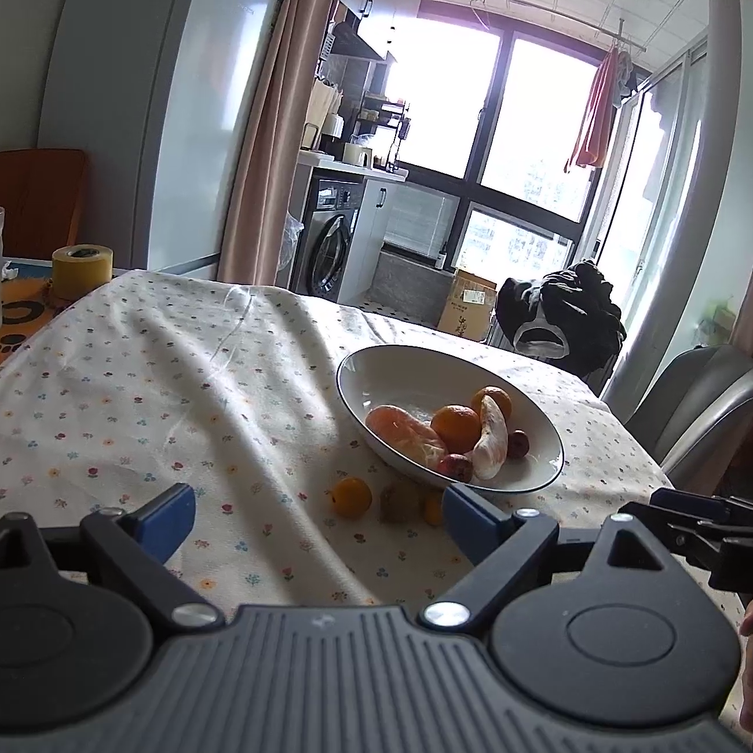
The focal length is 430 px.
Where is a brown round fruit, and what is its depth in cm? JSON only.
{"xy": [520, 445], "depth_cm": 34.1}
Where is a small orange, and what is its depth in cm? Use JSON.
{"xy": [353, 495], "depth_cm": 26.3}
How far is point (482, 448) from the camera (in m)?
0.290
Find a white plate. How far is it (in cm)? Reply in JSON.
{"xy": [420, 380], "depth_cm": 41.6}
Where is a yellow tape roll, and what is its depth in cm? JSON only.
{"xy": [79, 267], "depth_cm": 43.6}
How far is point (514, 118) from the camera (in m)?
2.158
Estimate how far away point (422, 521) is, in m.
0.277
